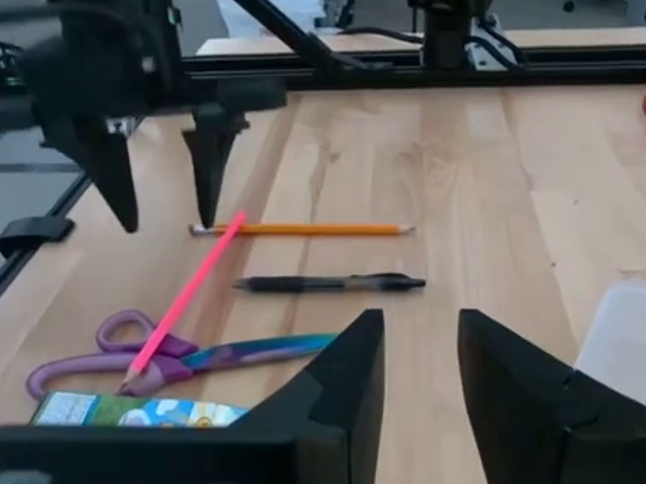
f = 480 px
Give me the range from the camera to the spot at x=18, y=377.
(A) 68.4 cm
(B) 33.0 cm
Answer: B
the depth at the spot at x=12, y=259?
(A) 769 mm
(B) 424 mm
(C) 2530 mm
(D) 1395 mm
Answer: B
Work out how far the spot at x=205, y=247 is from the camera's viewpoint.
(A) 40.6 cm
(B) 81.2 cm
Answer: A
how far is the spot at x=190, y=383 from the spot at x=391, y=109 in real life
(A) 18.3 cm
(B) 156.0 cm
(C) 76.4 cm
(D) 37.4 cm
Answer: D
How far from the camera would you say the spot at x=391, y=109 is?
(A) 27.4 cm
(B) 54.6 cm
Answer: B
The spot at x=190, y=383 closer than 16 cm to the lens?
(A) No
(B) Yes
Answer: A
